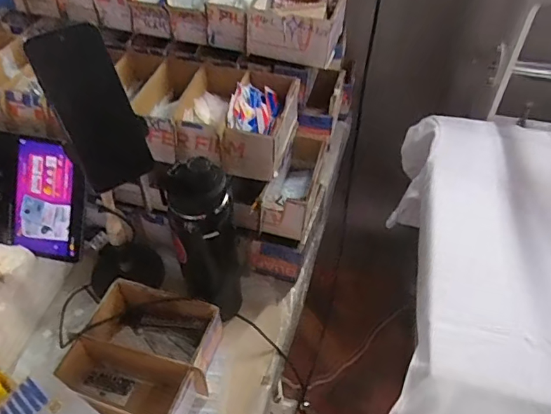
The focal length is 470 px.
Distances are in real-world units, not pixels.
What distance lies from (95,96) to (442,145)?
1.786 feet

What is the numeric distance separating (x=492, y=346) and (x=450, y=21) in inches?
37.17

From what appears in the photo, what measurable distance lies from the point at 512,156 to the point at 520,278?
0.241 metres

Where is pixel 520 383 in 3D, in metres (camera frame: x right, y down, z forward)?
(0.263, 0.189, 0.492)

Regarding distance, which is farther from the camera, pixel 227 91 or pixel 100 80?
pixel 227 91

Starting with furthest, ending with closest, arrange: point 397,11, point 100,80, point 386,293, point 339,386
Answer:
point 386,293 → point 339,386 → point 397,11 → point 100,80

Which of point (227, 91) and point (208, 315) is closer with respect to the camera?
point (208, 315)

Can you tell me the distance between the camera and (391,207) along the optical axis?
53.59 inches

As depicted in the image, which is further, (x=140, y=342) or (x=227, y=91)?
(x=227, y=91)

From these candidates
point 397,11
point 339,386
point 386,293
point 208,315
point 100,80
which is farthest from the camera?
point 386,293

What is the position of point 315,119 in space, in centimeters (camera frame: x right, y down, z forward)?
(7.0, -15.2, 81.5)

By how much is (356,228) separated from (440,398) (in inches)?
37.24

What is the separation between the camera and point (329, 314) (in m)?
1.505

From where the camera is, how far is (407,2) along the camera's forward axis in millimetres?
1111

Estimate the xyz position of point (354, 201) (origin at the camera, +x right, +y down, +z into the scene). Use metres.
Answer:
(0.230, -0.017, 1.357)

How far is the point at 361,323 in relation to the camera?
4.983 ft

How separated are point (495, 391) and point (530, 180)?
0.379m

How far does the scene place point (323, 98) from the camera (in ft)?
3.156

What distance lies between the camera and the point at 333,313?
1.506 metres

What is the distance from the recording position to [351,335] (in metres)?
1.515

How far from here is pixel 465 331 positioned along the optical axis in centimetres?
53.5

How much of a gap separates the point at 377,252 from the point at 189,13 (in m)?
0.967

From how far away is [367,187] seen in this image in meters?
1.329
